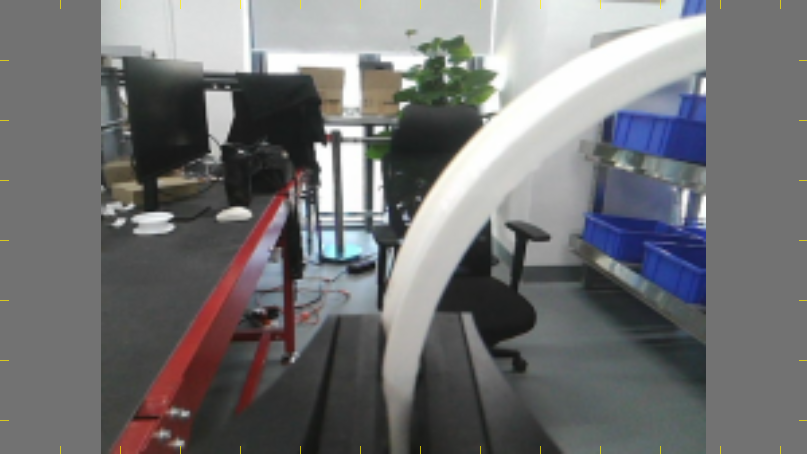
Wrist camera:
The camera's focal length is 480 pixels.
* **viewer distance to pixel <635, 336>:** 2.26 metres.
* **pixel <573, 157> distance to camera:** 2.55 metres.
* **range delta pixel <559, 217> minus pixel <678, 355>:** 0.52 metres.
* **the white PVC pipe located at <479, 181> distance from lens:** 0.08 metres.
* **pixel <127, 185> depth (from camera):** 1.56 metres.
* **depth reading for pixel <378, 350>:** 0.09 metres.
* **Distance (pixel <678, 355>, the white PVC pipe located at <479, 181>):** 2.41 metres.
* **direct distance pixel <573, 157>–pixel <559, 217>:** 0.33 metres.
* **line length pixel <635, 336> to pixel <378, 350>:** 2.45 metres.
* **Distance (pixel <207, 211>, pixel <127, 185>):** 0.33 metres.
